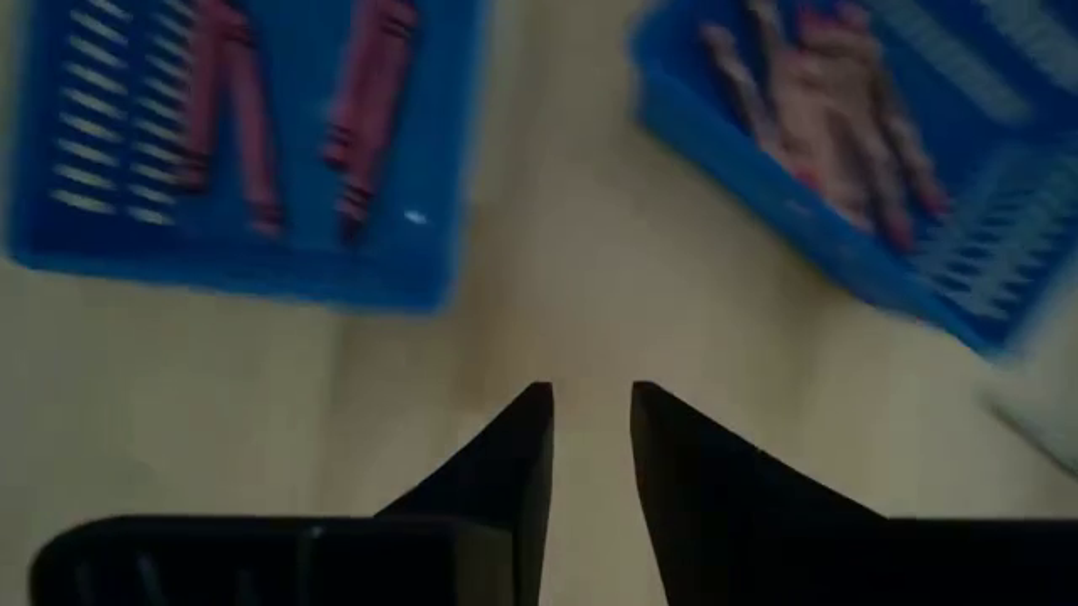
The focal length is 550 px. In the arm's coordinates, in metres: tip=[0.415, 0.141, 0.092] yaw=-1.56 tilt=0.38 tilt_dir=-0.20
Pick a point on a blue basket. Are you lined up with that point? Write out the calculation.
Blue basket: pixel (982, 53)
Where the gripper would land: (550, 358)
Offset right in the picture ~ 0.156 m
Offset up in the picture ~ 0.114 m
Picture right, in the arm's axes = (cos(yaw), sin(yaw)) = (cos(-1.56), sin(-1.56)) = (0.011, -1.000)
Picture up, in the arm's axes = (-sin(yaw), cos(yaw)) = (1.000, 0.011)
Move = offset right * picture right + offset up * picture up = 0.156 * (0.011, -1.000) + 0.114 * (1.000, 0.011) = (0.116, -0.155) m
New position = tip + move = (0.415, 0.141) + (0.116, -0.155) = (0.531, -0.014) m
Length of the move = sqrt(0.116**2 + (-0.155)**2) = 0.194 m
Lined up (within 0.02 m)? 0.194 >= 0.02, so no
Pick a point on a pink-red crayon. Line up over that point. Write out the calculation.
Pink-red crayon: pixel (383, 83)
Where the gripper would land: (550, 358)
Offset right in the picture ~ -0.061 m
Offset up in the picture ~ 0.098 m
Picture right, in the arm's axes = (cos(yaw), sin(yaw)) = (cos(-1.56), sin(-1.56)) = (0.011, -1.000)
Picture up, in the arm's axes = (-sin(yaw), cos(yaw)) = (1.000, 0.011)
Move = offset right * picture right + offset up * picture up = -0.061 * (0.011, -1.000) + 0.098 * (1.000, 0.011) = (0.097, 0.062) m
New position = tip + move = (0.415, 0.141) + (0.097, 0.062) = (0.512, 0.203) m
Length of the move = sqrt(0.097**2 + 0.062**2) = 0.115 m
Lined up already (within 0.02 m)? 0.115 >= 0.02, so no
